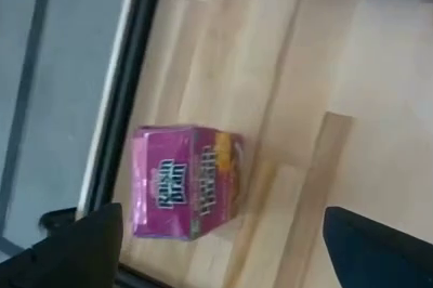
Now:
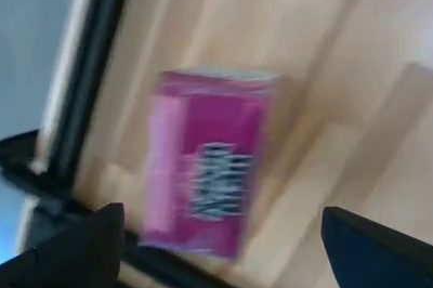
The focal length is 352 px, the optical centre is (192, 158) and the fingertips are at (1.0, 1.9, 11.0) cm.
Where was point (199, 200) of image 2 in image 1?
[161, 196]
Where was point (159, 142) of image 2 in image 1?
[135, 165]
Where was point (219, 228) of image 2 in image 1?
[175, 214]
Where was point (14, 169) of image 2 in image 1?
[58, 228]
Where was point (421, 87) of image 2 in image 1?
[338, 128]
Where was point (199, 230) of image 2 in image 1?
[164, 218]
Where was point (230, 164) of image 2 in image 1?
[174, 170]
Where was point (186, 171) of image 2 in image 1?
[152, 179]
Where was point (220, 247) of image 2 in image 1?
[179, 230]
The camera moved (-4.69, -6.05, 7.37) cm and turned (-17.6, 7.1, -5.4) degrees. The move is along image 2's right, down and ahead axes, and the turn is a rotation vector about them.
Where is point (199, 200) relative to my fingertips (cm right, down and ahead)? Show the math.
In image 1: (161, 196)
Lens distortion: small
Without the rotation = (161, 196) rotated by (17.6, -7.1, 5.4) degrees = (117, 81)
Shift in y = 81 - 200 = -119 px
Pixels from centre = 81 - 158 = -77 px
Depth = (focal length * move down - pixels from centre * move ahead) / shift = (352 * (-6.05) - (-77) * 7.37) / (-119) = (-2129.6 - (-567.49)) / (-119) = -1562.11 / (-119) = 13.1 cm
Right of the camera = (x - centre x) * depth / focal length = (199 - 192) * 13.1 / 352 = 0.3 cm
Down from the camera = (y - centre y) * depth / focal length = (200 - 158) * 13.1 / 352 = 1.6 cm
From the fingertips = (right, down, depth) - fingertips = (0.3, 1.6, 13.1) - (1.0, 1.9, 11.0) = (-0.7, -0.3, 2.1) cm
If I closed now, would that point be between the fingertips? no
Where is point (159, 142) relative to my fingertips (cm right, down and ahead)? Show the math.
In image 1: (135, 165)
Lens distortion: small
Without the rotation = (135, 165) rotated by (17.6, -7.1, 5.4) degrees = (90, 44)
Shift in y = 44 - 142 = -98 px
Pixels from centre = 44 - 158 = -114 px
Depth = (focal length * move down - pixels from centre * move ahead) / shift = (352 * (-6.05) - (-114) * 7.37) / (-98) = (-2129.6 - (-840.18)) / (-98) = -1289.42 / (-98) = 13.2 cm
Right of the camera = (x - centre x) * depth / focal length = (159 - 192) * 13.2 / 352 = -1.2 cm
Down from the camera = (y - centre y) * depth / focal length = (142 - 158) * 13.2 / 352 = -0.6 cm
From the fingertips = (right, down, depth) - fingertips = (-1.2, -0.6, 13.2) - (1.0, 1.9, 11.0) = (-2.2, -2.5, 2.2) cm
If I closed now, would that point be between the fingertips? no
